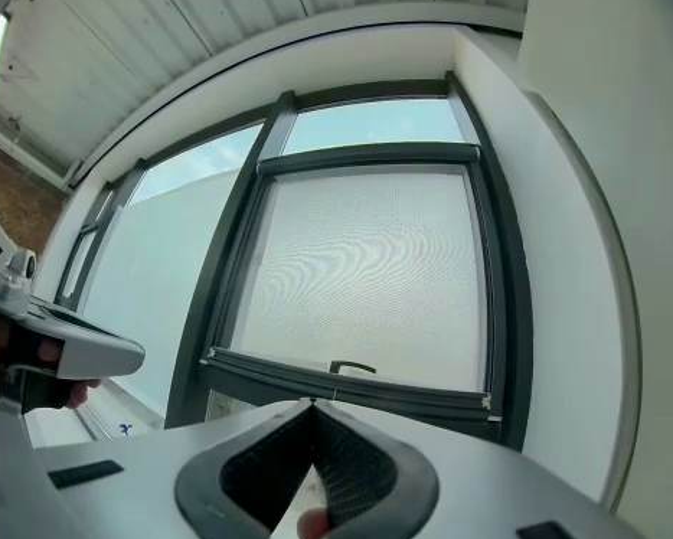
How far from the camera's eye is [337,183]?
849 millimetres

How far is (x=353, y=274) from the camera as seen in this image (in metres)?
0.675

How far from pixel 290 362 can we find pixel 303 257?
1.146 ft

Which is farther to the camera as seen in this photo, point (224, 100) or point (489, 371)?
point (224, 100)

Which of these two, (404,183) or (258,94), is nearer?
(404,183)

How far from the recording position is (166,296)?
0.808 m

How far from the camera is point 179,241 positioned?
3.039 ft

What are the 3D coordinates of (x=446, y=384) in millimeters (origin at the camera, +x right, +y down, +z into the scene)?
(289, 288, 491)

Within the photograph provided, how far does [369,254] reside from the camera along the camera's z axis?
692mm

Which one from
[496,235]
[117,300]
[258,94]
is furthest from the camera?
[258,94]

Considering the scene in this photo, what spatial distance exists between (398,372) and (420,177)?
67.8cm

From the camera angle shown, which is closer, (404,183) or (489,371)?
(489,371)

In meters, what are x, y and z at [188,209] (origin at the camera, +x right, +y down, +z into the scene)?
(-0.792, -0.342, 1.010)

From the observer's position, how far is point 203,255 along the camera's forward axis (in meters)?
0.833

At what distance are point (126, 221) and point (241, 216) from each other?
1.375m

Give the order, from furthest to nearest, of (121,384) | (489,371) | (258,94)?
1. (258,94)
2. (121,384)
3. (489,371)

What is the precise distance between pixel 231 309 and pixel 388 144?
799 mm

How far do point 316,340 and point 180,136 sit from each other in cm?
194.8

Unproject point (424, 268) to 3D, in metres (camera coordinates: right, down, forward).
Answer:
(0.263, -0.005, 0.636)

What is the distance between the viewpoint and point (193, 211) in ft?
3.231

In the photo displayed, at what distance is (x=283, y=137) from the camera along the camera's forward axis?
3.366ft

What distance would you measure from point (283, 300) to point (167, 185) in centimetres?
137.6

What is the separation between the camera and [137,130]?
125.6cm
